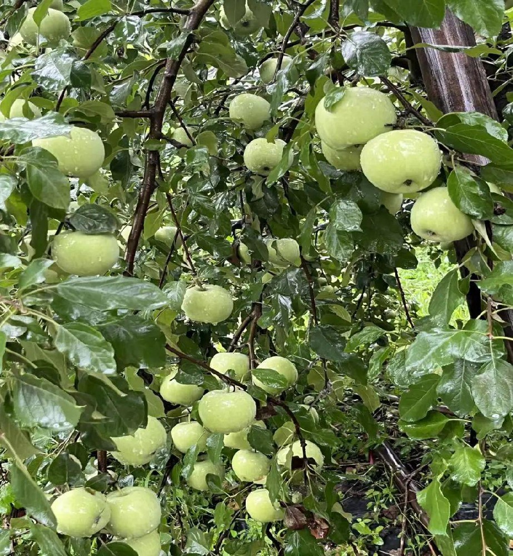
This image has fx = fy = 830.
Tell me the distance from the camera to the green leaf at (x=111, y=292). I need it in mm. Number only. 677
The green apple at (x=401, y=161) — depth? I need it in mm. Number only. 727
The spot at (x=73, y=462) is how far from the camera? I need it in mm. Number only. 875
distance from camera to the spot at (x=416, y=397)? I need it in mm. Number only. 793
What is the depth value of the spot at (x=337, y=213)? I need it in mm. Number only. 793
In three-dimensional space, how far apart are the green apple at (x=401, y=161) and the green leaf at (x=111, y=292)? I need it in mm. Number only. 276
Guess how far the spot at (x=122, y=351) is from the lens. I need it in mm. Number only. 771
What's the distance between the spot at (x=122, y=351) and the spot at (x=73, y=462)? I need it in mm. Number only. 178
